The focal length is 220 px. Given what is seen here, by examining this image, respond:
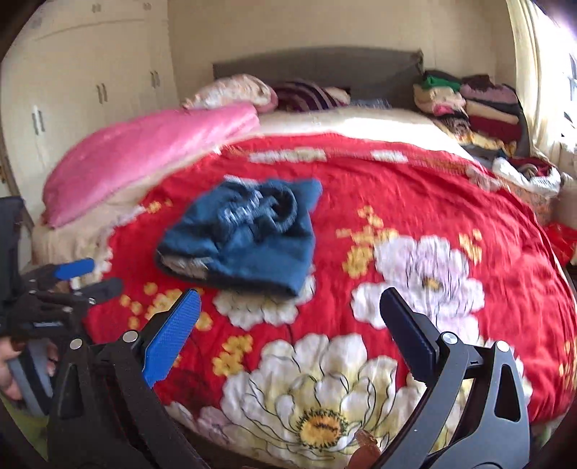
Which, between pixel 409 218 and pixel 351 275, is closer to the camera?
pixel 351 275

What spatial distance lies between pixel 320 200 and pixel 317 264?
14.1 cm

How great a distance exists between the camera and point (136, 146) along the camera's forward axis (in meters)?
0.61

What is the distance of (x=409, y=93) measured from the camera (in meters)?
1.48

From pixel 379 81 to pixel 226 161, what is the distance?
1764 millimetres

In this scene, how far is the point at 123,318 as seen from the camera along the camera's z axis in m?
0.21

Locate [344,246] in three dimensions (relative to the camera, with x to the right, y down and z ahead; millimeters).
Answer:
(67, 20, 262)

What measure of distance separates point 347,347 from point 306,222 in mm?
157

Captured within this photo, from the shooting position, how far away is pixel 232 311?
21.5cm

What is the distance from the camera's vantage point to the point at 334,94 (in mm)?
1526

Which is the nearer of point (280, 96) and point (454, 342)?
point (454, 342)

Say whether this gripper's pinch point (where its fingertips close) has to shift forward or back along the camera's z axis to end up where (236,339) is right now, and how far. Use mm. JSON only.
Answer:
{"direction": "forward", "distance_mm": 61}

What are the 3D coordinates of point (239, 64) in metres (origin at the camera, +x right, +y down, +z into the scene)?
(-0.496, -1.707, 1.789)

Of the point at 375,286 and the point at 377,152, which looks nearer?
the point at 375,286

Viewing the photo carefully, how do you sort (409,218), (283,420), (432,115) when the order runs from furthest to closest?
(432,115) > (409,218) > (283,420)

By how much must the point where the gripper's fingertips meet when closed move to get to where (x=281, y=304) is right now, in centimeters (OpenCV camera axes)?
(-0.8, 3.7, 8.5)

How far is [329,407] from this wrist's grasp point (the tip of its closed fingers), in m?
0.11

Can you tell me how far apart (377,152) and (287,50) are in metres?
1.86

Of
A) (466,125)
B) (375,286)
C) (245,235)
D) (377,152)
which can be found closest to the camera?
(375,286)

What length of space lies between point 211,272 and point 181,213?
0.663 ft

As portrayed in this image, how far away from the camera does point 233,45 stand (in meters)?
1.74

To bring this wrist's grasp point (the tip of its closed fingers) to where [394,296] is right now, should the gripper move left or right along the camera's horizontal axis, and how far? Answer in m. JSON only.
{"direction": "right", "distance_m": 0.052}

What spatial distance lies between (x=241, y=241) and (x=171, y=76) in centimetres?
310.7

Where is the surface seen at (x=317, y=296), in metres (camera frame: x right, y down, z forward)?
(0.030, 0.066, 0.217)

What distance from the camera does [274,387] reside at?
15.3 centimetres

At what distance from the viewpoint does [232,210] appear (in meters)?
0.24

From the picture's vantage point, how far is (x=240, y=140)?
0.74 meters
